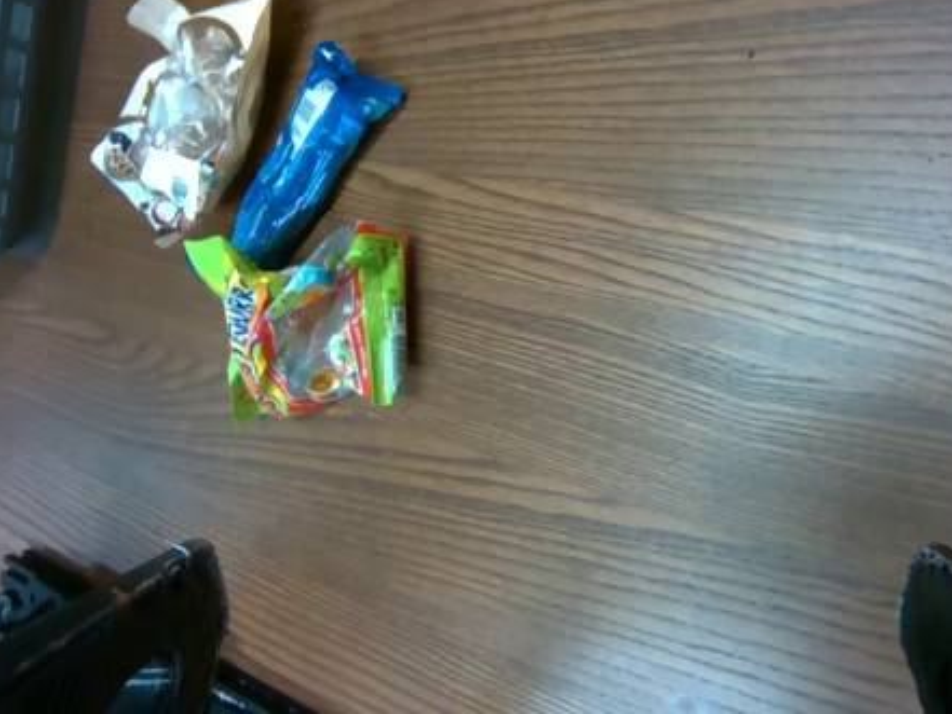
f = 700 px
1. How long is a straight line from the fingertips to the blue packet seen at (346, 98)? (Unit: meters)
0.400 m
